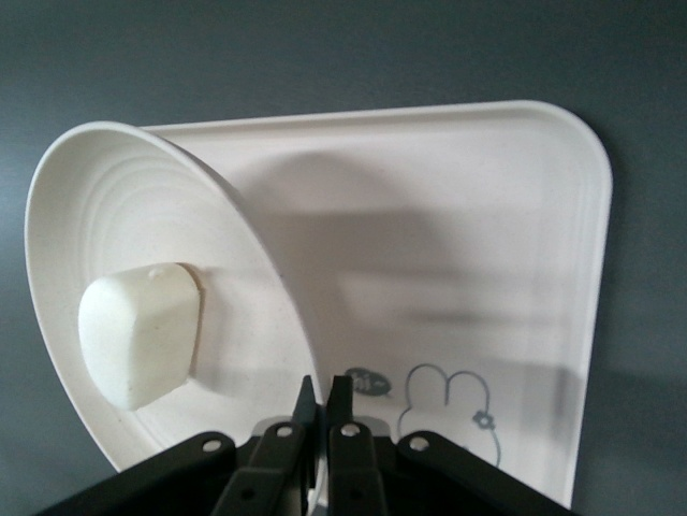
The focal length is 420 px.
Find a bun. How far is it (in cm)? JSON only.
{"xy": [140, 333], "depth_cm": 17.2}
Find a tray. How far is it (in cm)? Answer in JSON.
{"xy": [483, 235], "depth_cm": 18.4}
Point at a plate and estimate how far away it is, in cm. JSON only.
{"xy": [129, 214], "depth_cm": 18.8}
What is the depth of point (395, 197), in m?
0.199
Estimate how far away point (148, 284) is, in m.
0.178
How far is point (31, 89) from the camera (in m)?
0.316
